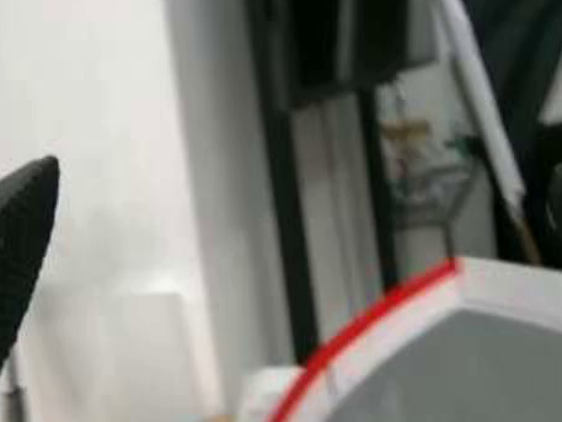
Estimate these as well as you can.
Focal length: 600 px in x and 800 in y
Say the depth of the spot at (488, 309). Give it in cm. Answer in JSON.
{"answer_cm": 42.7}
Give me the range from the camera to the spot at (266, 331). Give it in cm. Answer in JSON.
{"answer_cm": 101.5}
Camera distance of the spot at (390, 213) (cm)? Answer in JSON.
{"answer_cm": 143.3}
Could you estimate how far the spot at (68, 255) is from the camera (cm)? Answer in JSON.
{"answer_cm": 98.8}
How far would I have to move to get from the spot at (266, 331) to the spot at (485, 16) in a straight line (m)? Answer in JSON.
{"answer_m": 0.614}
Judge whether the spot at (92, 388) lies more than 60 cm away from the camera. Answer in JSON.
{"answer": true}
